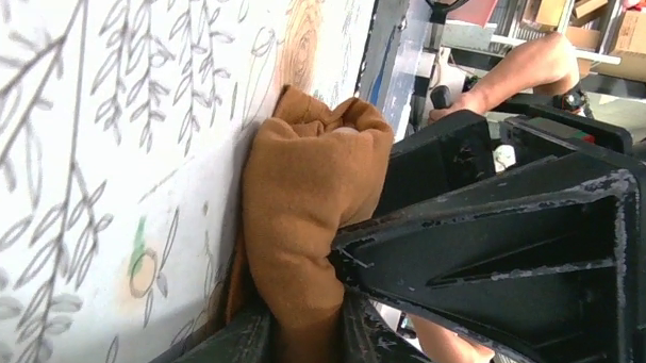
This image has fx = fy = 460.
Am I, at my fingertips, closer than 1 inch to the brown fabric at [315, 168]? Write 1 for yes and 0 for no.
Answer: 0
